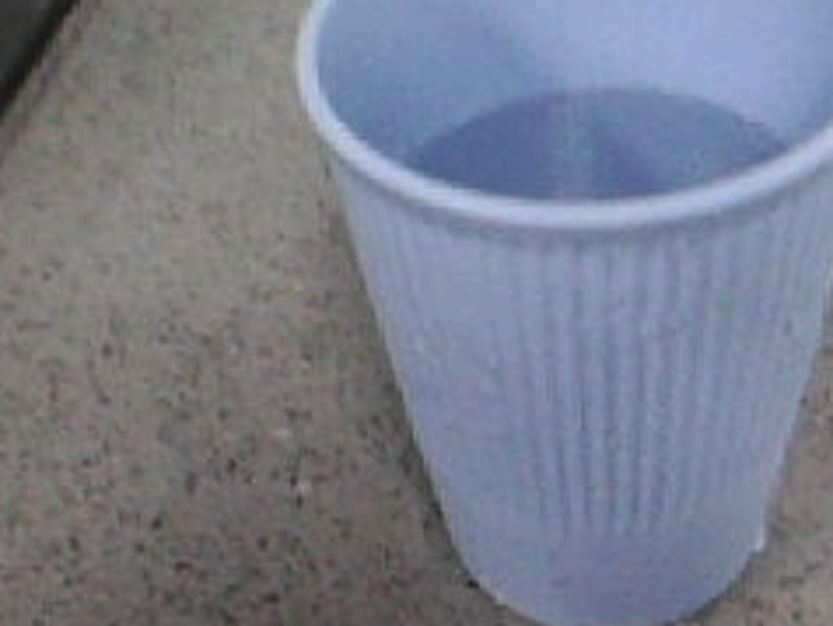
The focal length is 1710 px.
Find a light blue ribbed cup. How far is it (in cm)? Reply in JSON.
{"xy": [600, 306], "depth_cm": 21.9}
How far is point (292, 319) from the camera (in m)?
0.356
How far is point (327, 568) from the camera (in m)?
0.308
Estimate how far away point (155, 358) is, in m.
0.352
